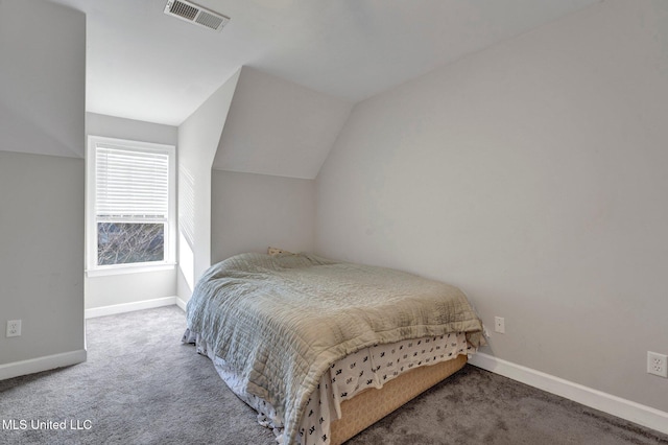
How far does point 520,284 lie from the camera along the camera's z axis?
7.37 ft

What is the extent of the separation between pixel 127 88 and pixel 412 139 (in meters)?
2.72

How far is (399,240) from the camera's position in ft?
9.97

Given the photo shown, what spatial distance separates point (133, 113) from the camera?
366 centimetres

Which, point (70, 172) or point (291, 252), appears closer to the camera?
point (70, 172)

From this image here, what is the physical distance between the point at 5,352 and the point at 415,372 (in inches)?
107

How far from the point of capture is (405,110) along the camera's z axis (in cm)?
300

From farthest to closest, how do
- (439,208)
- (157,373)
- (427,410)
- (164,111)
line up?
(164,111)
(439,208)
(157,373)
(427,410)

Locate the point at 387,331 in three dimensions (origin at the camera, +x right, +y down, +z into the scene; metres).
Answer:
(0.30, 0.60, 1.78)

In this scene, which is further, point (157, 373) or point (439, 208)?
point (439, 208)

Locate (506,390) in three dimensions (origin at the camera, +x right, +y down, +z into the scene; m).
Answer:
(1.14, 1.10, 2.11)

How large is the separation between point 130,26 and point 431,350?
292 centimetres

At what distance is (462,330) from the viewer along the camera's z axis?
2.20 m

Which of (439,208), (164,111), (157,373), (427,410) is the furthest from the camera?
(164,111)

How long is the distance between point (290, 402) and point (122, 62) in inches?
112

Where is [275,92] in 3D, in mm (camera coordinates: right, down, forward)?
(-553, -1218, 3010)

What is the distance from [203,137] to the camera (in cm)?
341

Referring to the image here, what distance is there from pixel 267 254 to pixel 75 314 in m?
1.65

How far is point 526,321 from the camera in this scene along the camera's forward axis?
87.1 inches

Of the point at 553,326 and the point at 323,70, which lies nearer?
the point at 553,326

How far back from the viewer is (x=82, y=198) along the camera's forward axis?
2.39 m

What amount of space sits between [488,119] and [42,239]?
3.34 meters

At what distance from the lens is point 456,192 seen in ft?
8.52
